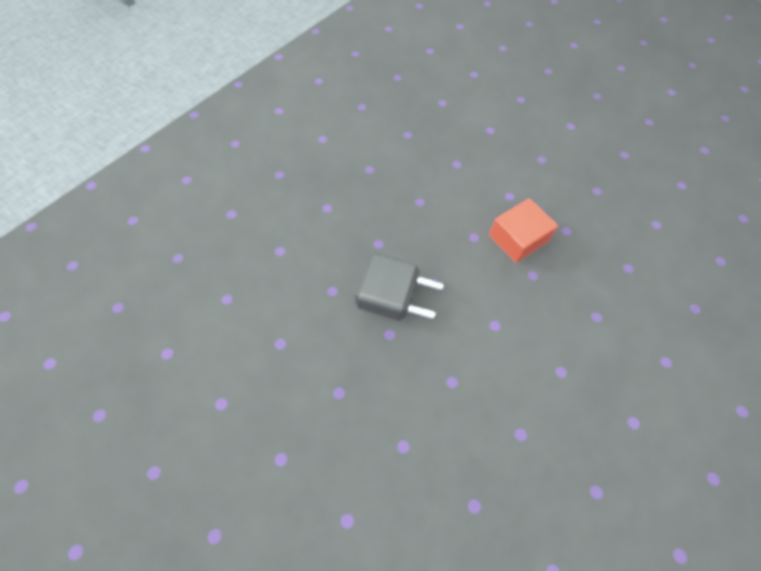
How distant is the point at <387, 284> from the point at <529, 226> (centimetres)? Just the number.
9.5
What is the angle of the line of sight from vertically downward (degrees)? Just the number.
28
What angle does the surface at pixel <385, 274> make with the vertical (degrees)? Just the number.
90
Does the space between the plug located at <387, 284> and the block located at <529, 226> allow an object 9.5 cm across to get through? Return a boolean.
false
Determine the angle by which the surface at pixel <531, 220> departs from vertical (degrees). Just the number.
90
